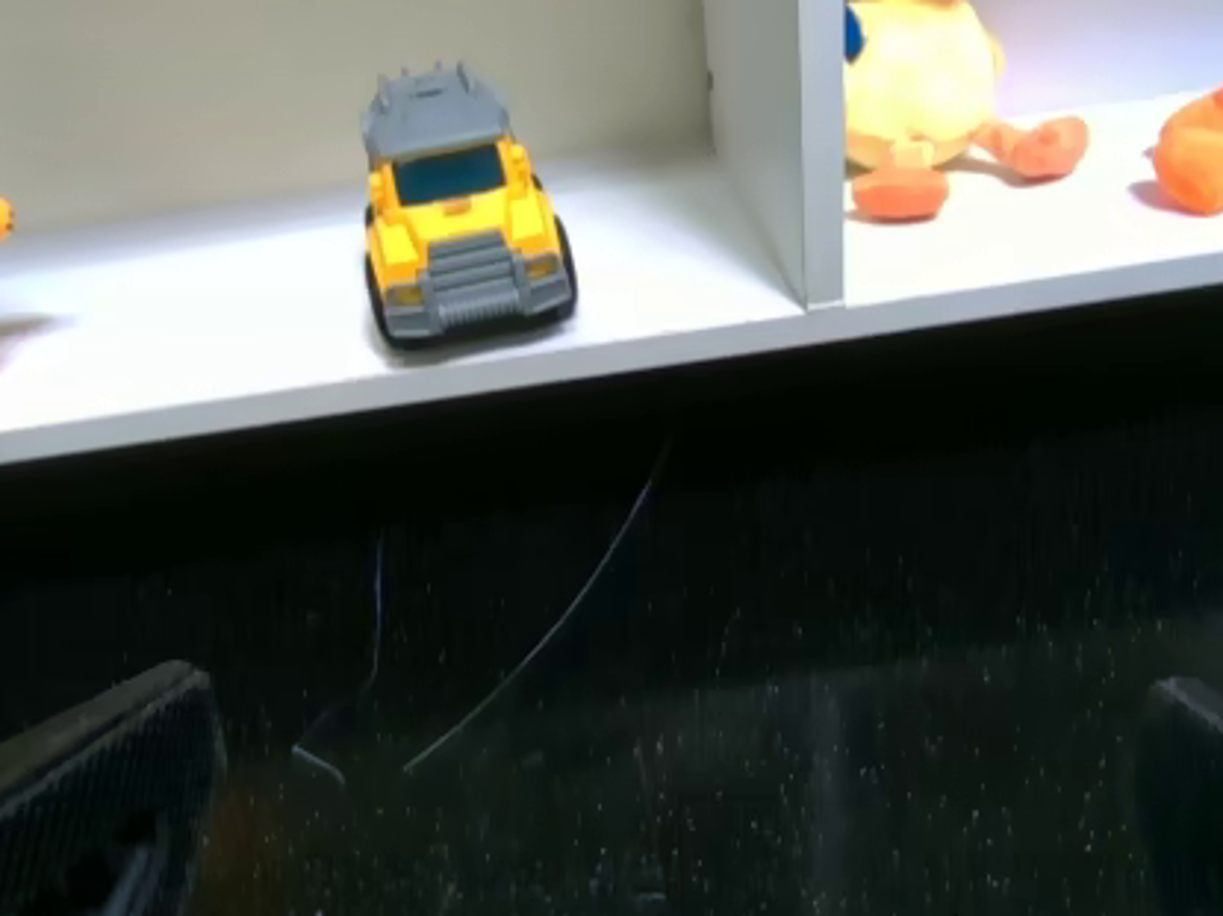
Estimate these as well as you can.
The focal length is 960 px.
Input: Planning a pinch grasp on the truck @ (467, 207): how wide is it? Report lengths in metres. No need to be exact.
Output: 0.05
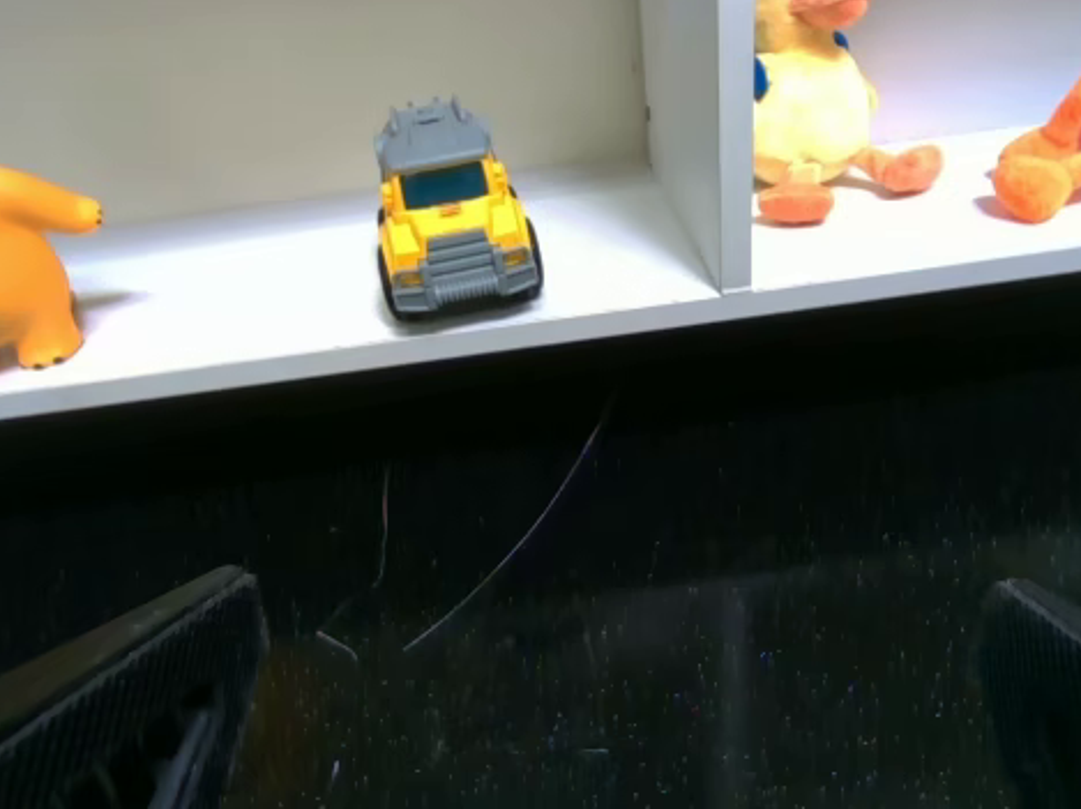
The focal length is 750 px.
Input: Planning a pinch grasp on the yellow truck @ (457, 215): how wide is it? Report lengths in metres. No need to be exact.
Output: 0.05
